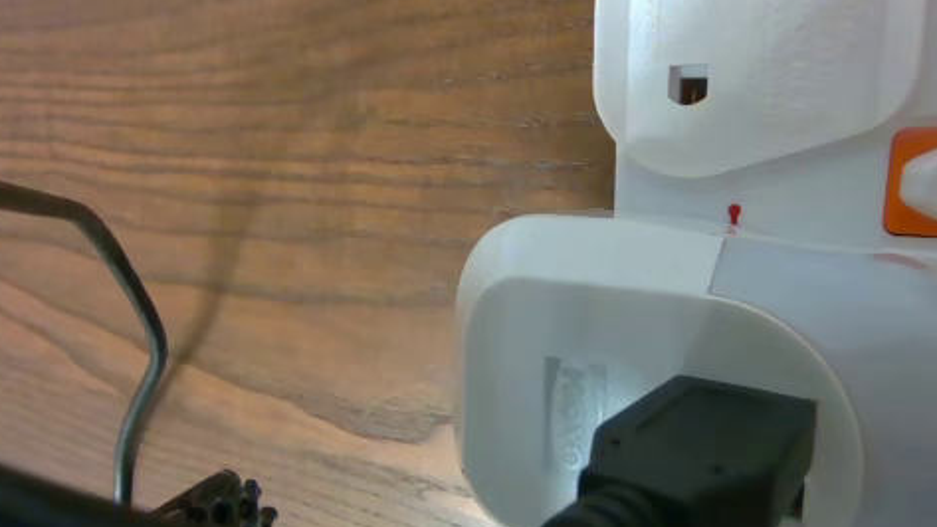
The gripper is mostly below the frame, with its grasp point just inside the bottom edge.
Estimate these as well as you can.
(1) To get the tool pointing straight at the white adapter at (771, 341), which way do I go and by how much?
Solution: right: 0.024 m, then up: 0.036 m
